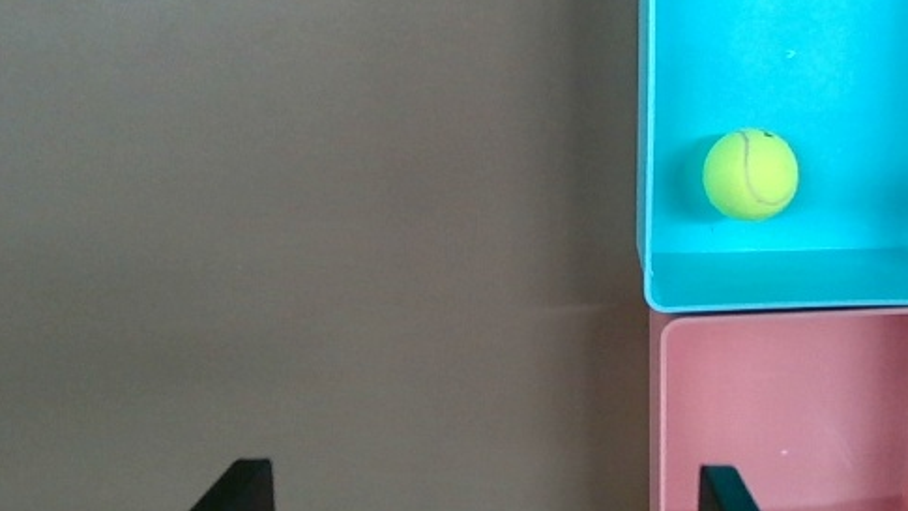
- Suppose two copies of the yellow-green tennis ball slid sideways at the same speed in opposite directions. Which way, right or left, is the one that exits the photo first going?
- right
- If an object at the centre and the yellow-green tennis ball were listed from left to right, would the yellow-green tennis ball be listed after or before the centre object?
- after
